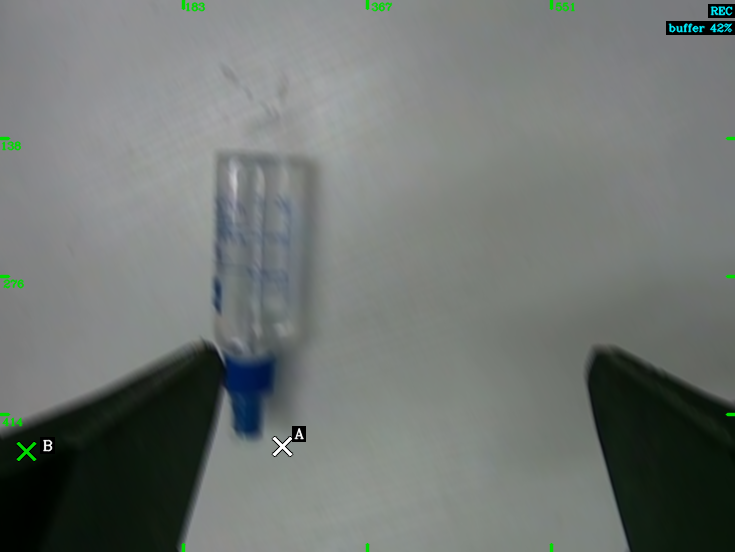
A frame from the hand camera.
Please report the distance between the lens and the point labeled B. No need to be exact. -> About 3 in.
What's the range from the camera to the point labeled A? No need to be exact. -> About 12 in.
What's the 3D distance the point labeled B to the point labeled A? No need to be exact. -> About 9 in.
